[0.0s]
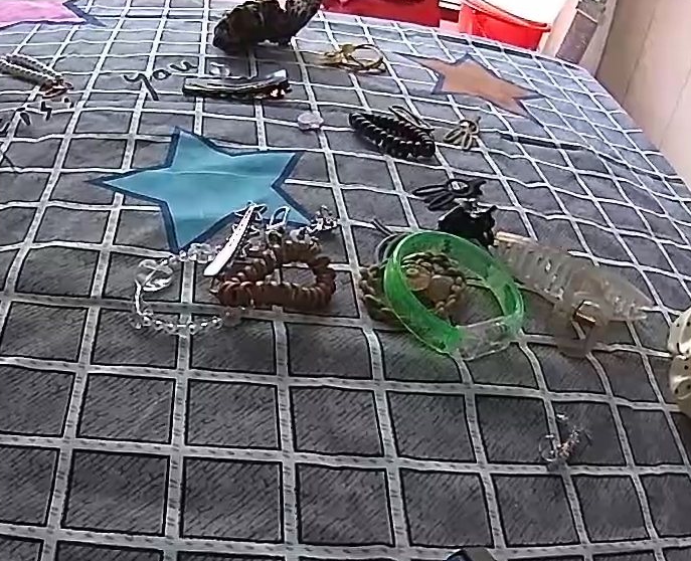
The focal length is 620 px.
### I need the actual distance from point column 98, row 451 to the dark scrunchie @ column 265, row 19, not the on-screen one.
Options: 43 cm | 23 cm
43 cm

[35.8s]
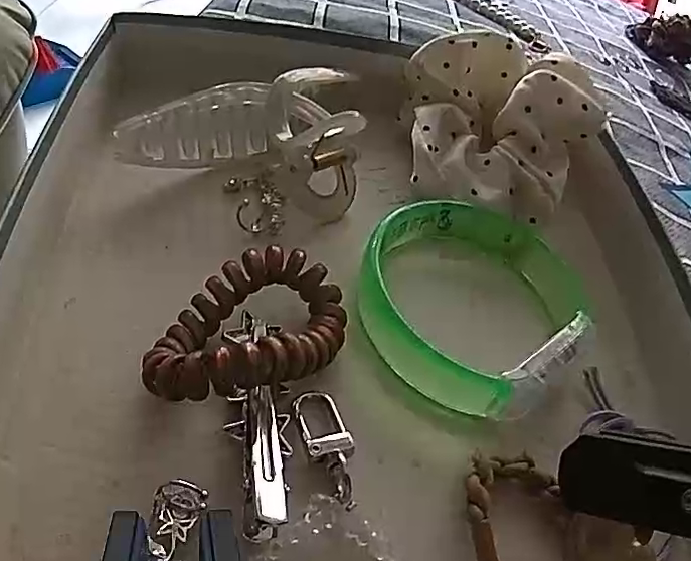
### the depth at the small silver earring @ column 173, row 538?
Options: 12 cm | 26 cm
12 cm

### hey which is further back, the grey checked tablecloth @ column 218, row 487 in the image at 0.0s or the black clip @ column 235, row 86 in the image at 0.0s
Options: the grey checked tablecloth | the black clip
the black clip

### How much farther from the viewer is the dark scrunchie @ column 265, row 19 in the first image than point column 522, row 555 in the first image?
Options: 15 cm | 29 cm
29 cm

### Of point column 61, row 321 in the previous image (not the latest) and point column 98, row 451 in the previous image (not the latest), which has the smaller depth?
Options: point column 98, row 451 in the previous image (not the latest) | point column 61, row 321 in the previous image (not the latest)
point column 98, row 451 in the previous image (not the latest)

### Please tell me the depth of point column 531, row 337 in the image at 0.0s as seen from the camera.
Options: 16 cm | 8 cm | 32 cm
32 cm

